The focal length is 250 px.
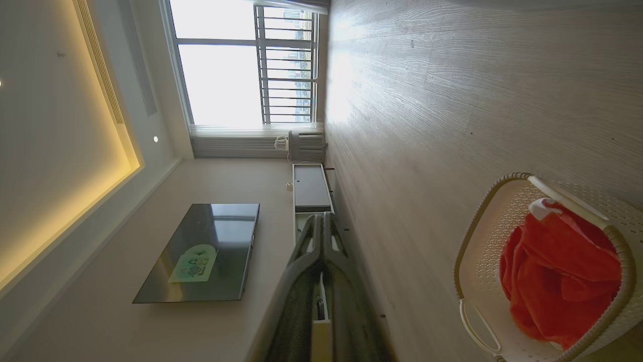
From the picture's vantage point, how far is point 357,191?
1.951 meters

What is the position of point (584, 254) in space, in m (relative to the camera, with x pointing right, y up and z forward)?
(0.369, -0.104, 0.331)

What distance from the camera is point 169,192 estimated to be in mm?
3131

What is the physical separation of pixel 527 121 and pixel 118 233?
10.832 ft

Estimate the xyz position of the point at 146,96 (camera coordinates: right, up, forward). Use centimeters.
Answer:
(-231.6, 111.7, 327.2)

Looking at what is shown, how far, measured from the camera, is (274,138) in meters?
3.708

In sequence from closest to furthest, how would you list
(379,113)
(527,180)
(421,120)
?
(527,180), (421,120), (379,113)

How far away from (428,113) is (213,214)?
232.8 cm

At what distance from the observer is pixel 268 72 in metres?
3.614

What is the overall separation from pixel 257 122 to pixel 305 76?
1014mm

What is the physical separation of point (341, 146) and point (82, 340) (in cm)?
252.2

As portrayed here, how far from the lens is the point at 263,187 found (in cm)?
309.5

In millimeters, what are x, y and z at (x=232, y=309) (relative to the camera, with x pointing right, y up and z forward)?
(-620, -922, 1749)

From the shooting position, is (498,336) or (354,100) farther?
(354,100)

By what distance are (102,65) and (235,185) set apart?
6.292 feet

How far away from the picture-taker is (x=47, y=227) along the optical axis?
211.5cm

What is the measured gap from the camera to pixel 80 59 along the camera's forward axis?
246.9 cm

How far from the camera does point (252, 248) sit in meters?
2.191

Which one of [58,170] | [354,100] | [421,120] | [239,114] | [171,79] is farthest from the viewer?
[239,114]

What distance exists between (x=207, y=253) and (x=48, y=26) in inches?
100.28

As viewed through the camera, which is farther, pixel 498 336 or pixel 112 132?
pixel 112 132

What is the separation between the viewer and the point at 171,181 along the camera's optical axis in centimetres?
335.6

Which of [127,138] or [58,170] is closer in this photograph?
[58,170]
